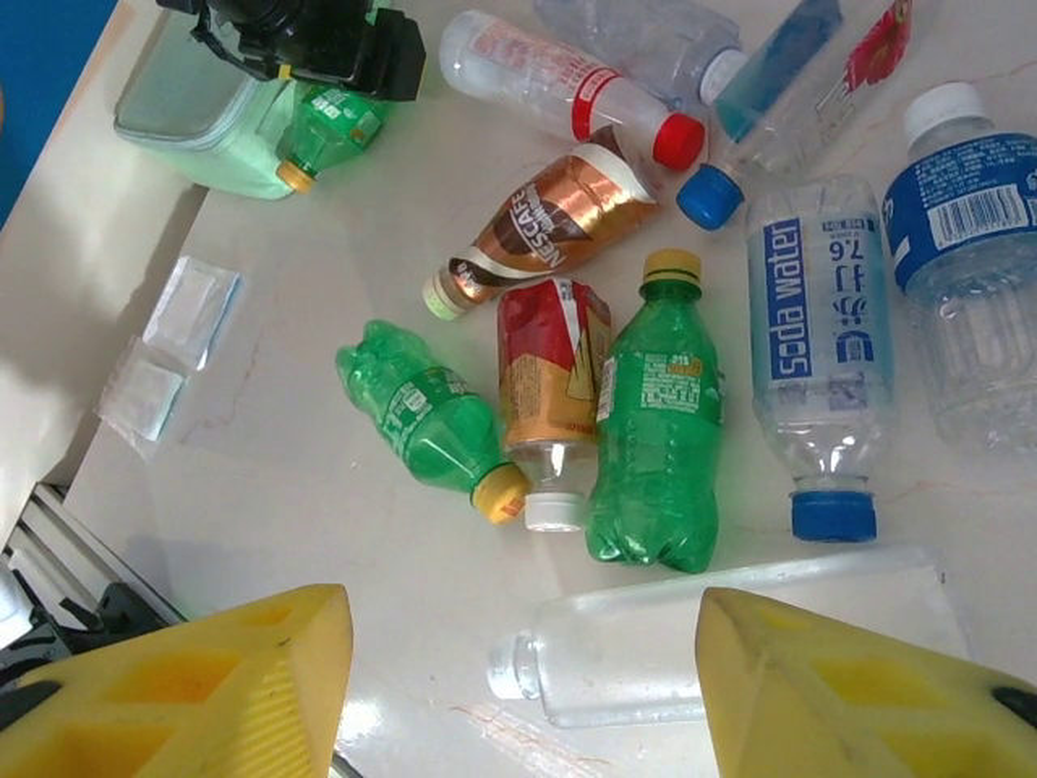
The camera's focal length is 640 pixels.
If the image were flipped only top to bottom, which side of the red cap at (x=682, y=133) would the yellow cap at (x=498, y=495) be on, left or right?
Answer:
Left
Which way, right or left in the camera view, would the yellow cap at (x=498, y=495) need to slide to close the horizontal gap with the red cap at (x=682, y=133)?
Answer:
Right
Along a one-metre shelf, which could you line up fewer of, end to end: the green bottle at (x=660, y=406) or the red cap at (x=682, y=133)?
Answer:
The green bottle
